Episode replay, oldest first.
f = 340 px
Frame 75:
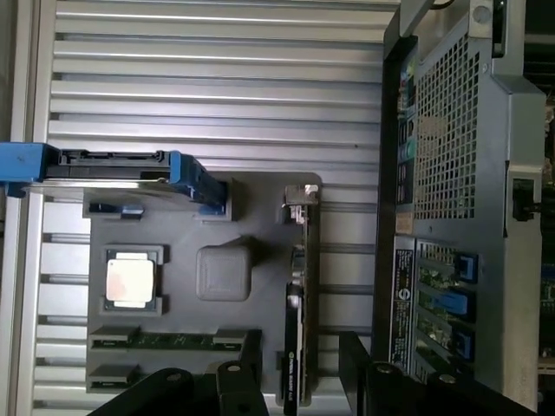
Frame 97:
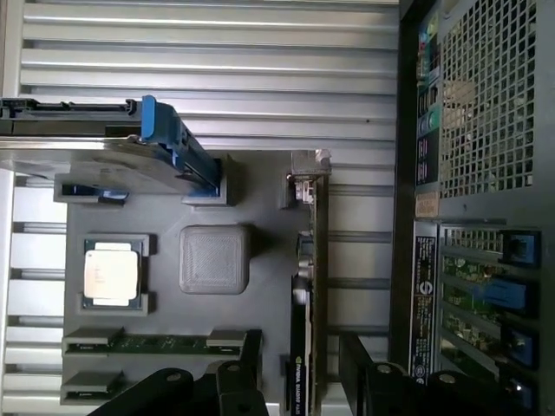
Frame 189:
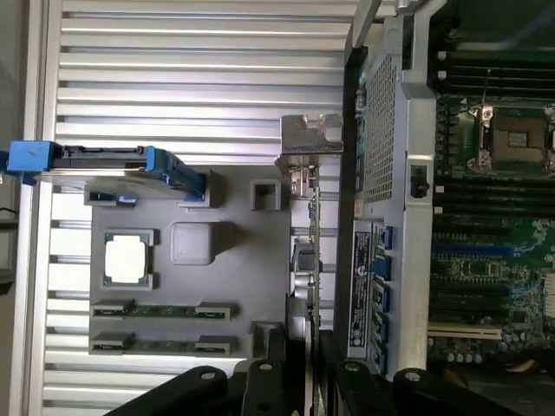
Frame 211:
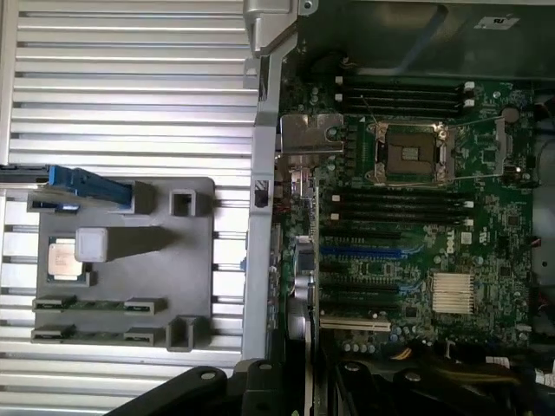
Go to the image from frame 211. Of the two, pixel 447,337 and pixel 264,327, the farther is pixel 447,337.
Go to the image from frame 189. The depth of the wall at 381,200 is 10.0 inches.
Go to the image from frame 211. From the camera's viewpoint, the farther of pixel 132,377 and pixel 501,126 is pixel 132,377.
